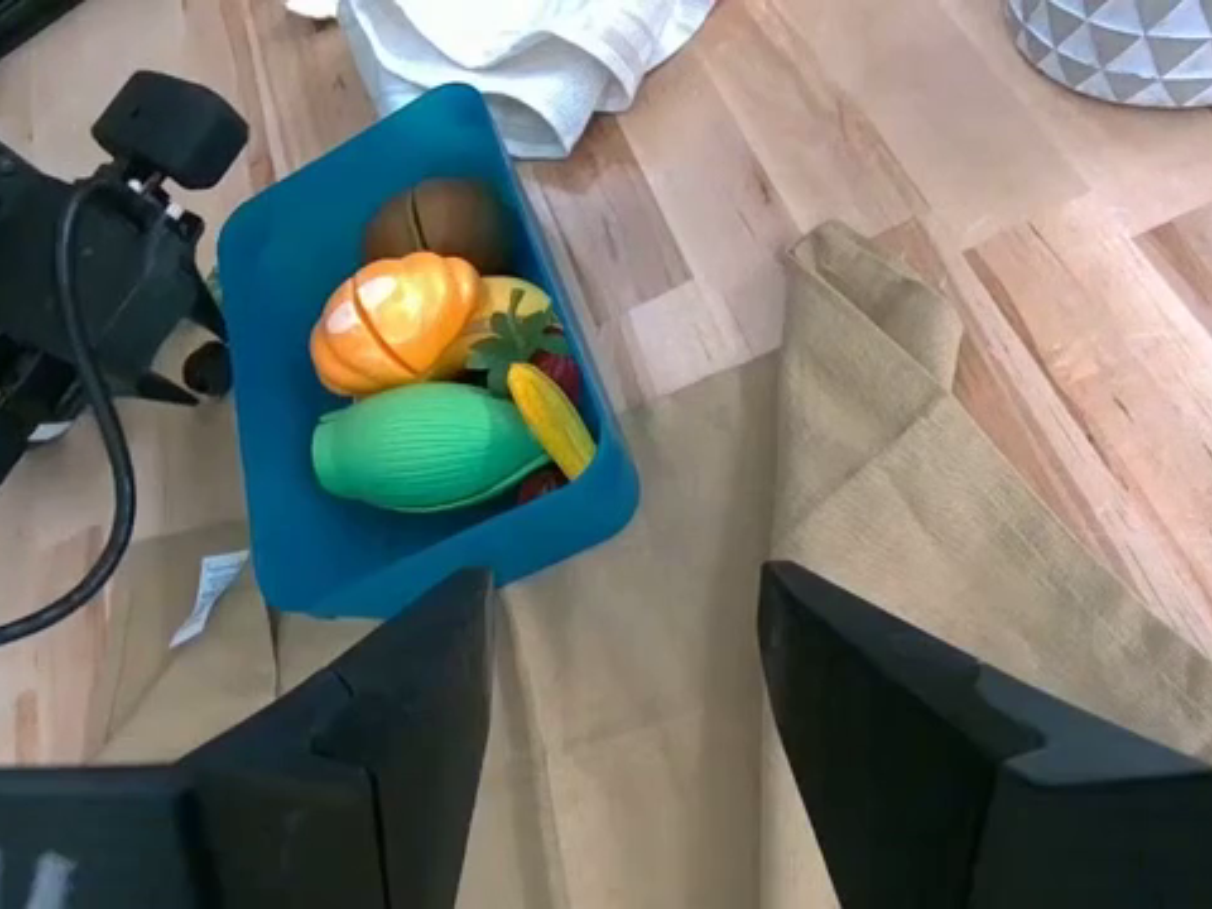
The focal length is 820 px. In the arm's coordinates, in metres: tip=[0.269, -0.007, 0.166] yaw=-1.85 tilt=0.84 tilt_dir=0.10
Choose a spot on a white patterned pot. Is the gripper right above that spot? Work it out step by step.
White patterned pot: pixel (1140, 51)
Spot straight below the gripper: (802, 719)
Error right in the image ≈ 0.132 m
Error up in the image ≈ 0.198 m
Image right, in the arm's axes = (cos(yaw), sin(yaw)) = (cos(-1.85), sin(-1.85)) = (-0.276, -0.961)
Image up, in the arm's axes = (-sin(yaw), cos(yaw)) = (0.961, -0.276)
Move = error right * image right + error up * image up = 0.132 * (-0.276, -0.961) + 0.198 * (0.961, -0.276) = (0.154, -0.181) m
Goal = tip + move = (0.269, -0.007) + (0.154, -0.181) = (0.423, -0.188) m
Distance to move = sqrt(0.154^2 + (-0.181)^2) = 0.238 m
Lined up (within 0.02 m)? 0.238 >= 0.02, so no
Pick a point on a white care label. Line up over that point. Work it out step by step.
White care label: pixel (220, 566)
Spot straight below the gripper: (802, 719)
Error right in the image ≈ -0.238 m
Error up in the image ≈ 0.070 m
Image right, in the arm's axes = (cos(yaw), sin(yaw)) = (cos(-1.85), sin(-1.85)) = (-0.276, -0.961)
Image up, in the arm's axes = (-sin(yaw), cos(yaw)) = (0.961, -0.276)
Move = error right * image right + error up * image up = -0.238 * (-0.276, -0.961) + 0.070 * (0.961, -0.276) = (0.133, 0.209) m
Goal = tip + move = (0.269, -0.007) + (0.133, 0.209) = (0.402, 0.202) m
Distance to move = sqrt(0.133^2 + 0.209^2) = 0.248 m
Lined up before moving (within 0.02 m)? 0.248 >= 0.02, so no
